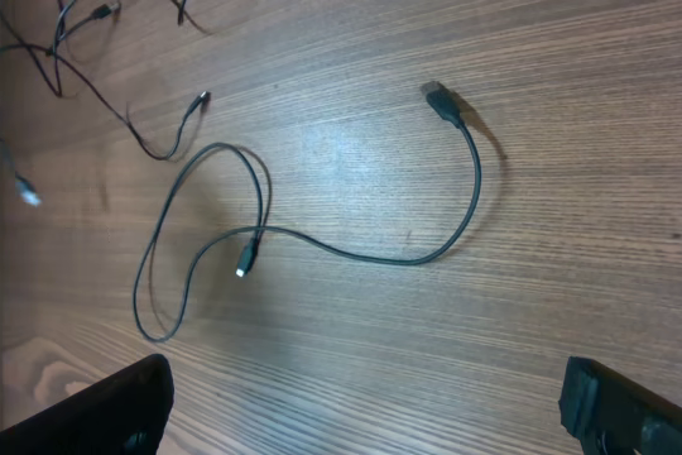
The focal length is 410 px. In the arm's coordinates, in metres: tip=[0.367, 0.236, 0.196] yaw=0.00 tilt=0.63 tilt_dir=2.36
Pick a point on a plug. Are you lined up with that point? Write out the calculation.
Plug: pixel (436, 92)
Spot straight below the gripper: (516, 280)
Offset right in the picture ≈ -0.057 m
Offset up in the picture ≈ 0.134 m
Picture right, in the arm's axes = (cos(yaw), sin(yaw)) = (cos(0.00), sin(0.00)) = (1.000, 0.000)
Picture up, in the arm's axes = (-sin(yaw), cos(yaw)) = (0.000, 1.000)
Move = offset right × picture right + offset up × picture up = -0.057 × (1.000, 0.000) + 0.134 × (0.000, 1.000) = (-0.057, 0.134) m
Goal = tip + move = (0.367, 0.236) + (-0.057, 0.134) = (0.310, 0.370) m
Distance to move = √((-0.057)² + 0.134²) = 0.146 m
Lined up (within 0.02 m)? 0.146 ≥ 0.02, so no
